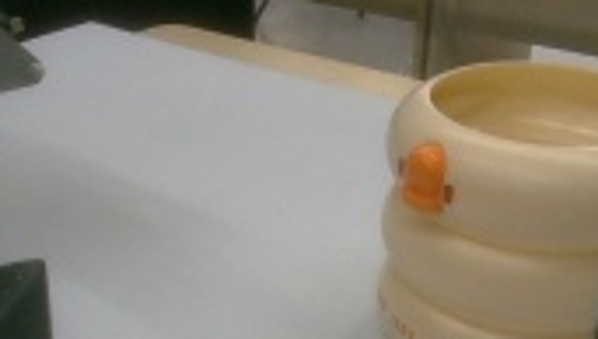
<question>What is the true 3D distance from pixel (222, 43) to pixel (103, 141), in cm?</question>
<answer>25.8 cm</answer>
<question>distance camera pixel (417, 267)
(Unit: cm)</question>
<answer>26.5 cm</answer>
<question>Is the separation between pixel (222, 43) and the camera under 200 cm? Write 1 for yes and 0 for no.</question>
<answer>1</answer>
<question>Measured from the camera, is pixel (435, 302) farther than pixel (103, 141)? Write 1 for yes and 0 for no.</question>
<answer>0</answer>
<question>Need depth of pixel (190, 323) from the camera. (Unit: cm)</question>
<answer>31.4 cm</answer>
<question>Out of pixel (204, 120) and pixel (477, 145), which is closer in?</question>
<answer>pixel (477, 145)</answer>
